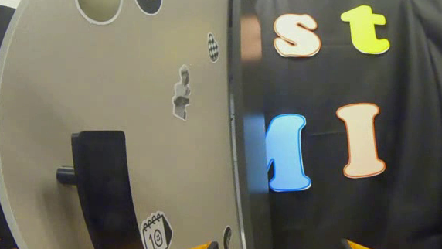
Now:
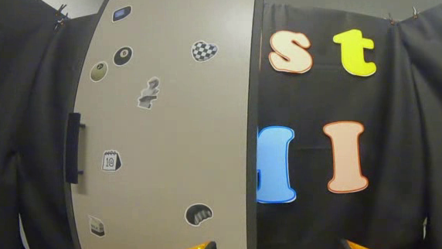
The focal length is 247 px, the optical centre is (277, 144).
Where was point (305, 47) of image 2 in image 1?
[312, 29]
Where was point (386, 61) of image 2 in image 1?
[400, 36]
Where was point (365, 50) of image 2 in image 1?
[377, 27]
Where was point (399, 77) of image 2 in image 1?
[415, 53]
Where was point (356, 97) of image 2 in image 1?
[370, 76]
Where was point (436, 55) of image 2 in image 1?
out of view
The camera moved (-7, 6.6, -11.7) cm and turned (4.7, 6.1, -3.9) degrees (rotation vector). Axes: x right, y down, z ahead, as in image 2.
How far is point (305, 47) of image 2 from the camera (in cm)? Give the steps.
In image 1: (312, 29)
Lens distortion: too large to triangulate
Depth by eye ~ 111.9 cm
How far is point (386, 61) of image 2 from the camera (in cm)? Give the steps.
In image 1: (400, 36)
Lens distortion: too large to triangulate
Depth by eye ~ 112.4 cm
